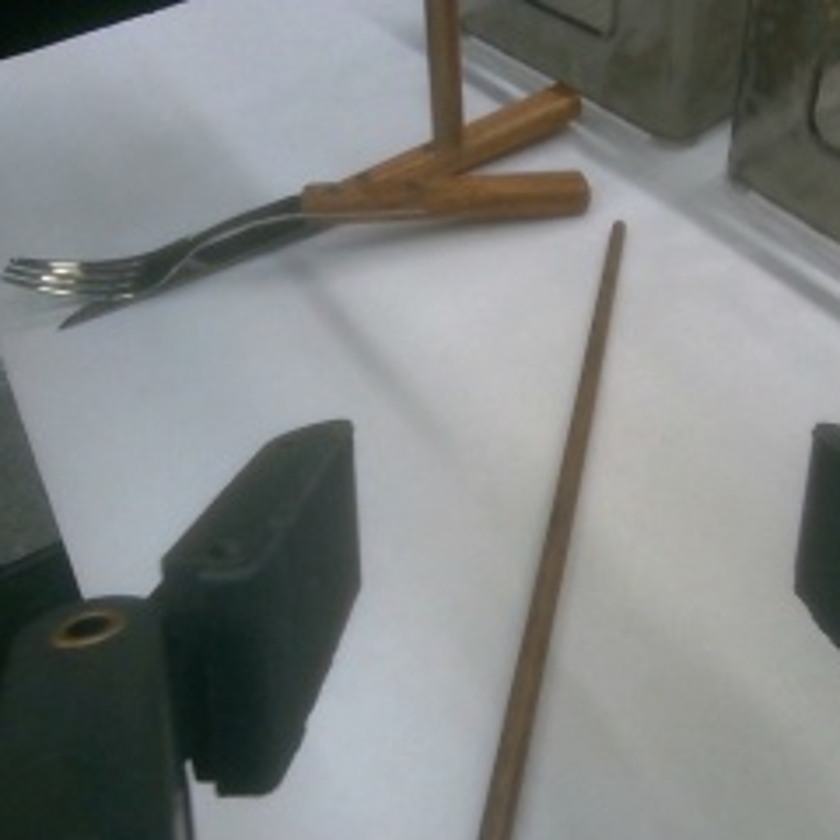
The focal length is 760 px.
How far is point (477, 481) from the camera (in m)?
0.206
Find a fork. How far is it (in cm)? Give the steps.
Pixel: (544, 194)
Endpoints: (13, 283), (580, 173)
Apparent span = √((580 - 13)² + (283 - 173)²) = 578 px
Physical span ≈ 20.1 cm
Depth = focal length · physical span / apparent span = 760 · 20.1 / 578 = 26.4 cm
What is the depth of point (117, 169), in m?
0.315
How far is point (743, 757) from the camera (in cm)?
15.7
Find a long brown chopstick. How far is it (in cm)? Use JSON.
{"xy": [512, 743], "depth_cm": 16.2}
